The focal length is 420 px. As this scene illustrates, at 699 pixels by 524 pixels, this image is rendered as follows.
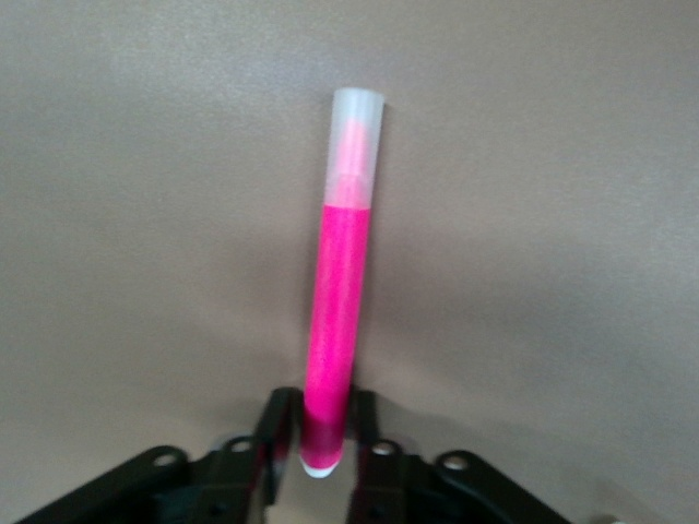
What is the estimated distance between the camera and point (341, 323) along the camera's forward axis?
5.40 inches

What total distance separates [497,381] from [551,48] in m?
0.111

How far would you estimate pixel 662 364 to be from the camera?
5.71 inches

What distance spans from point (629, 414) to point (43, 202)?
223 mm

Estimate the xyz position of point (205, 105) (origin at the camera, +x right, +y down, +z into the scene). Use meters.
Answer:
(-0.048, -0.052, 0.139)

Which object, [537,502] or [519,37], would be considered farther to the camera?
[519,37]

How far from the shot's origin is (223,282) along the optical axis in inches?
5.92

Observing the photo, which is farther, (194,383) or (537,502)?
(194,383)

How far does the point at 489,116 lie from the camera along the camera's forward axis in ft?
0.438

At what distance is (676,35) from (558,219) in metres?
0.063

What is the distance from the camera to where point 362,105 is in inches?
5.08

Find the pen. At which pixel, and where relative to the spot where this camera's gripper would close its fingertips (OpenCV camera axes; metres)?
[340,295], offset (0.007, -0.050, -0.029)

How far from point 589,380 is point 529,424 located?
26mm

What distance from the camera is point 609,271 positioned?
14.0 centimetres

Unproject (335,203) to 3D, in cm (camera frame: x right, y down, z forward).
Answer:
(-0.5, -1.9, 13.2)

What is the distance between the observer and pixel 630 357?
14.5cm

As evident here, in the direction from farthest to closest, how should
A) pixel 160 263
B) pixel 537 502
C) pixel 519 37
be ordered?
1. pixel 160 263
2. pixel 519 37
3. pixel 537 502

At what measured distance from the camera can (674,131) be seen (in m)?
0.131
